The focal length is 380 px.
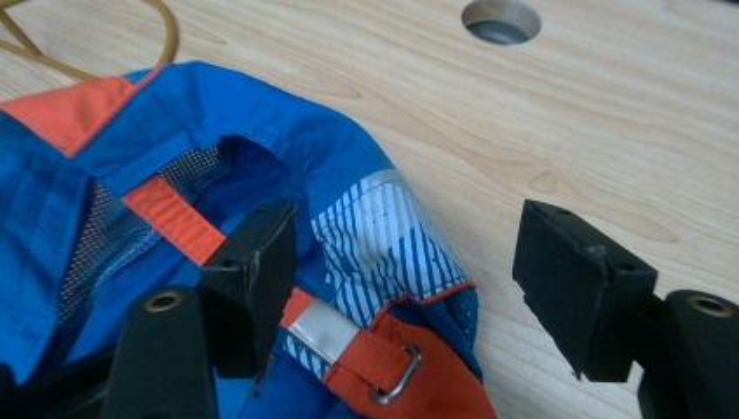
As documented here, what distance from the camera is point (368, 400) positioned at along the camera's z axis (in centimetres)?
11.4

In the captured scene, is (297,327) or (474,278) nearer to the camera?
(297,327)

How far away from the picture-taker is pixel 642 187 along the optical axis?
0.576 feet

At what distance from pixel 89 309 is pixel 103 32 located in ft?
0.640

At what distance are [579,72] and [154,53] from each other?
0.253 meters

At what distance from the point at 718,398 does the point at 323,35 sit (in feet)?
0.793

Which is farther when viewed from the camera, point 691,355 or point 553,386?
point 553,386

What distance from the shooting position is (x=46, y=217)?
140 millimetres

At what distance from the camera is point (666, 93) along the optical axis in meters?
0.204

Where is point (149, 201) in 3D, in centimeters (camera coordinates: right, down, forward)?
(-7.8, -0.3, 13.3)

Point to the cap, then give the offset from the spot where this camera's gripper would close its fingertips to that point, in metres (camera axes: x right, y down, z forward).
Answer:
[262, 123], offset (-0.046, -0.036, 0.019)

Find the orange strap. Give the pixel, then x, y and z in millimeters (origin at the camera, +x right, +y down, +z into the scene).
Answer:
[166,213], at (-72, 2, 135)

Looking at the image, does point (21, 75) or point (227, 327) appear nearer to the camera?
point (227, 327)

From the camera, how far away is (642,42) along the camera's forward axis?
0.225 m

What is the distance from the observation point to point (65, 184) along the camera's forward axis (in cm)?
14.5

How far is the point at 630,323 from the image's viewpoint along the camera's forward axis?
7.0 centimetres

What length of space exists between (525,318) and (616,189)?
8.0 centimetres

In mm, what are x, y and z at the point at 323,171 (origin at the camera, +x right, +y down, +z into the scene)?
(-16, -13, 132)

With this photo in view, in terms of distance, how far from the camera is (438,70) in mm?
218
